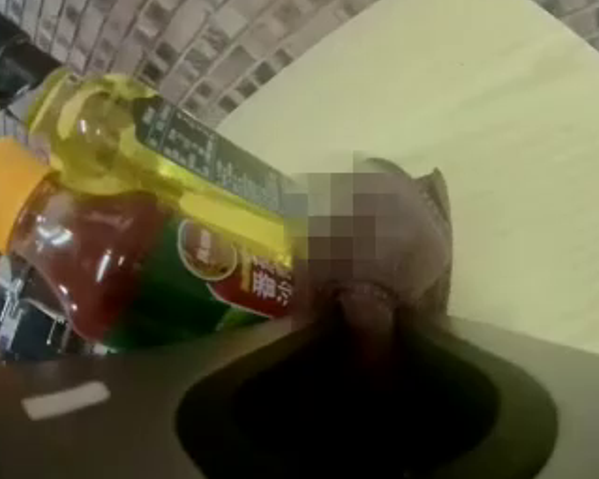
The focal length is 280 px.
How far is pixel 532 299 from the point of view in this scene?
8.4 cm

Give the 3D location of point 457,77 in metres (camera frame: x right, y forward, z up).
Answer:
(0.106, 0.151, 0.109)

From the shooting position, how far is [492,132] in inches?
4.64

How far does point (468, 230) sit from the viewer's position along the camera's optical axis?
11.4cm

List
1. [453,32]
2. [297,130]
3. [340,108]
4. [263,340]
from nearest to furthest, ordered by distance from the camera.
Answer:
[263,340] → [453,32] → [340,108] → [297,130]

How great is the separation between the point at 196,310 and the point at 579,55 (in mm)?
216

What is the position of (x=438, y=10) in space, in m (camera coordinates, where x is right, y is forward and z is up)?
(0.135, 0.205, 0.234)

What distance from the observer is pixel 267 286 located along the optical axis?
12.0cm

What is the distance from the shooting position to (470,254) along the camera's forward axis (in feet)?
0.360

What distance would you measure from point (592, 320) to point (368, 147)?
17.0 cm

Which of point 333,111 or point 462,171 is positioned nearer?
point 462,171

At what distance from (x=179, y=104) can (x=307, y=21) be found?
1.279 ft

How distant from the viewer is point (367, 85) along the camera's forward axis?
0.237 meters

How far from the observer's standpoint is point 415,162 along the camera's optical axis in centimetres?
15.4

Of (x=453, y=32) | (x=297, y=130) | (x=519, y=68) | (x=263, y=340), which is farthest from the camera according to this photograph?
(x=297, y=130)

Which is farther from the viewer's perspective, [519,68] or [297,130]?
[297,130]

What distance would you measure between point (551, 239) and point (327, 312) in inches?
3.54

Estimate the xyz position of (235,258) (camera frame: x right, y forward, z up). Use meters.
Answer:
(-0.022, 0.101, -0.007)

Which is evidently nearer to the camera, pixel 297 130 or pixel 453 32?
pixel 453 32

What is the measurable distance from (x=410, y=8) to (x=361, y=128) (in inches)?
8.24

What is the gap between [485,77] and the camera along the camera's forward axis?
5.22 inches

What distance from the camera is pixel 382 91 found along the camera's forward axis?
0.703ft

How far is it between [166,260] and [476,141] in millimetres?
150
